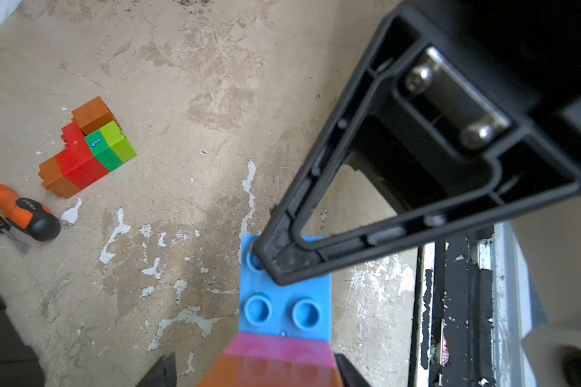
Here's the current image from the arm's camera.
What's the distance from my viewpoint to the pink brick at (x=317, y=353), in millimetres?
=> Estimated at 78 millimeters.
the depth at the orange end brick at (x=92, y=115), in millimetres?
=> The orange end brick at (x=92, y=115) sits about 313 millimeters away.
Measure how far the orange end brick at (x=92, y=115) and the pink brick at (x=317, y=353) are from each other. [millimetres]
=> Just about 356 millimeters.
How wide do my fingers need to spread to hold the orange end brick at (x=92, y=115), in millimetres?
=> 40 millimeters
